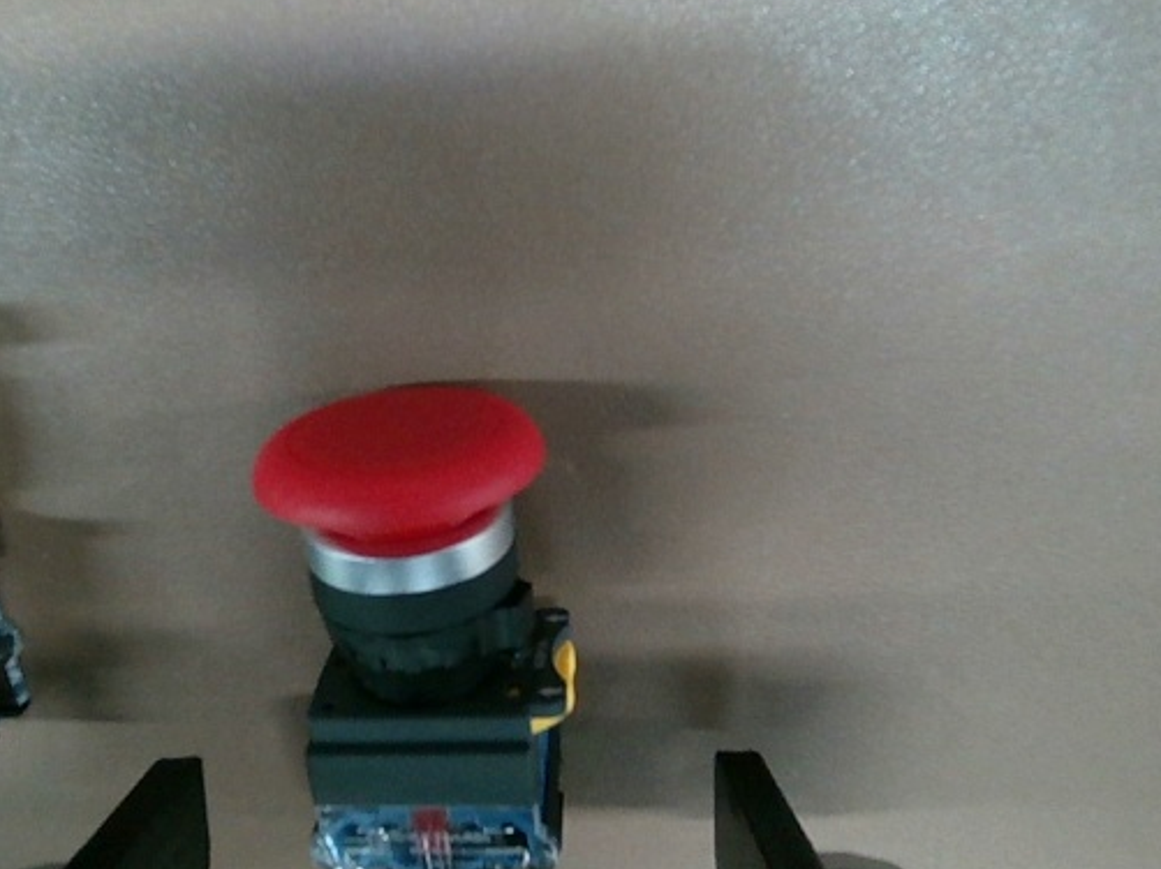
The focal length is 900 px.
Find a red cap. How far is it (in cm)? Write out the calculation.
Pixel: (408, 468)
Edges: (259, 500), (542, 443)
Span in pixels = sqrt((542 - 259)^2 + (500 - 443)^2) = 289 px
Actual span ≈ 4.0 cm
Depth = focal length * actual span / span in pixels = 900 * 4.0 / 289 = 12.5 cm
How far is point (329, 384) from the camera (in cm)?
14.2
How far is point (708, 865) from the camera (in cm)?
16.7
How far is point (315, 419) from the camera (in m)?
0.132
